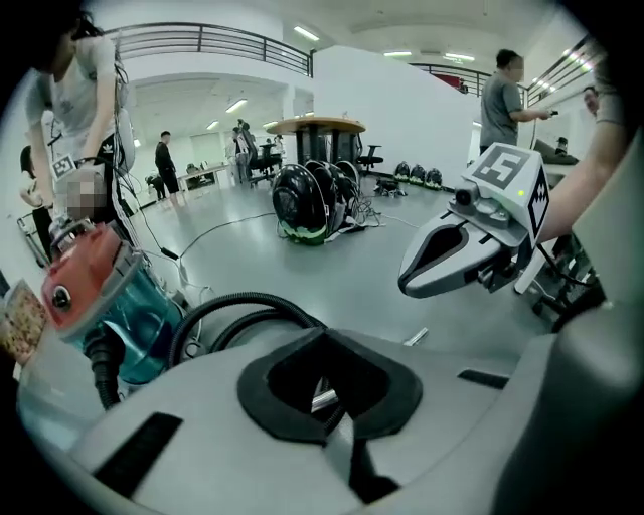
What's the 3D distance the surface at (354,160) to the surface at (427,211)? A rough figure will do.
226 centimeters.
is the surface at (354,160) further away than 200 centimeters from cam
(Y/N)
Y.
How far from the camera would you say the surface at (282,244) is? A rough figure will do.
87 centimeters.
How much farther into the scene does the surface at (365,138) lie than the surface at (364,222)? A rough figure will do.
196 centimeters.
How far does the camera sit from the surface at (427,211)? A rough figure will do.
141 centimeters.
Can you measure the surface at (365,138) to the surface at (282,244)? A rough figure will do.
367 centimeters.
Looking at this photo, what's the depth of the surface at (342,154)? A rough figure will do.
299 centimeters.
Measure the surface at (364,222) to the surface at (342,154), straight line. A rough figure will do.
280 centimeters.
